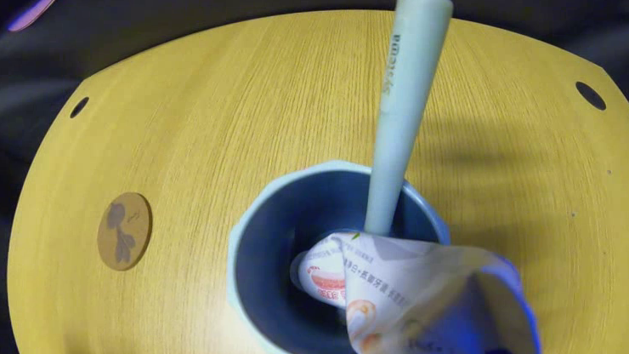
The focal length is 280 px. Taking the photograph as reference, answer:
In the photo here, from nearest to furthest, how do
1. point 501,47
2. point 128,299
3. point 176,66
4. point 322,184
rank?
point 322,184 < point 128,299 < point 501,47 < point 176,66

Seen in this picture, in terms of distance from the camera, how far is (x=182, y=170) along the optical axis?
235mm

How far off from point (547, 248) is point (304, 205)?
18.9 cm

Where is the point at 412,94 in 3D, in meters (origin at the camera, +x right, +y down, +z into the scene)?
(0.026, -0.027, 0.068)

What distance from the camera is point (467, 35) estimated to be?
27.5 cm

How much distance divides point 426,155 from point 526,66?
231 mm

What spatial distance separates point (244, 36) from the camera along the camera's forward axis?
0.336 meters

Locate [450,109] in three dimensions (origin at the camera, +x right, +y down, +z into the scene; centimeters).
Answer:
(11.8, -7.4, 21.8)

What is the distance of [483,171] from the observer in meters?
0.185

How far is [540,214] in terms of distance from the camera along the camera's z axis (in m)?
0.159

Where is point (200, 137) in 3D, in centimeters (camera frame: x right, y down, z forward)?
(-11.2, -4.8, 25.0)

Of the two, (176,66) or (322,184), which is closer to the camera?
(322,184)

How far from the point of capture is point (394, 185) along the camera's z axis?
0.092 meters

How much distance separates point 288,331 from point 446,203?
0.145 meters

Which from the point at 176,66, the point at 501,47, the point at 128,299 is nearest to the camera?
the point at 128,299

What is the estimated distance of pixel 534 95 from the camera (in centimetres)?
21.5

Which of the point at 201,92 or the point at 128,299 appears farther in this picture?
the point at 201,92

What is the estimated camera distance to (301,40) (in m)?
0.303

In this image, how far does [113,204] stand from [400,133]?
0.943ft

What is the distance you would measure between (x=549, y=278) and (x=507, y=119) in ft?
0.537

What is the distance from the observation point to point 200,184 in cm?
22.4

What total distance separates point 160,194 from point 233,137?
0.298 ft

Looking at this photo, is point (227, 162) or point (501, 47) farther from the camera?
point (501, 47)
